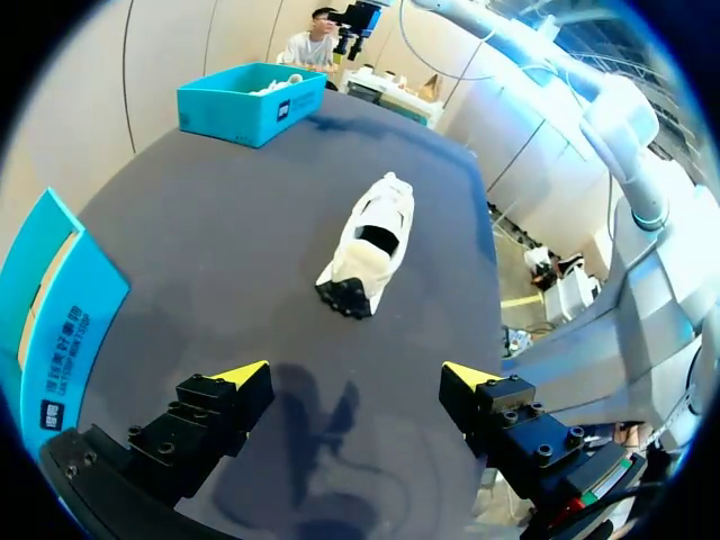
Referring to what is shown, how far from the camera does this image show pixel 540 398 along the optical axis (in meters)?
0.466

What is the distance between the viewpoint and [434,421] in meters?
0.291

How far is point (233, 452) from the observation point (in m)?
0.061

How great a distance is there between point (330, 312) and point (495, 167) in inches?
89.40

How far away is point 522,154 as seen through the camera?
1567 millimetres

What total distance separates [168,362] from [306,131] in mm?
633

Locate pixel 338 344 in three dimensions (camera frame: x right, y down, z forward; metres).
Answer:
(-0.027, 0.094, 0.314)

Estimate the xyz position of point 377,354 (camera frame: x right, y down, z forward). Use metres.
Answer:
(0.028, 0.112, 0.322)

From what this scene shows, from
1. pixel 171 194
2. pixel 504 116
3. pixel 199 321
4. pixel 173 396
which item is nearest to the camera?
pixel 173 396

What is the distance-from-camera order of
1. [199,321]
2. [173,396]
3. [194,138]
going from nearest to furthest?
1. [173,396]
2. [199,321]
3. [194,138]

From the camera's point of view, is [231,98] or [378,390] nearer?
[378,390]

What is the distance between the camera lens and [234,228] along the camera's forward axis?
1.151 feet

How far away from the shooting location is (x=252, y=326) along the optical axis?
28.8 cm

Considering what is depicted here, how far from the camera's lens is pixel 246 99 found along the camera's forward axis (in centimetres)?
36.1

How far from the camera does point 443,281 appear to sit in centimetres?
43.1

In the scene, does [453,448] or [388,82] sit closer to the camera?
[453,448]

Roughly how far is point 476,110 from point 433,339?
2162 mm

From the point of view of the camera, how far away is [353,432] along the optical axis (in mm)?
257

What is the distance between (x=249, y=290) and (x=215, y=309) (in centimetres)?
5.7

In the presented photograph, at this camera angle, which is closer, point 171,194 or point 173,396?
point 173,396

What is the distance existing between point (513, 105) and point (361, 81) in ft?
4.214

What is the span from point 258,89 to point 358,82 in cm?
114.5

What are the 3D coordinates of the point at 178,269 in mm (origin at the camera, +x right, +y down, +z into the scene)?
(-271, -9, 286)
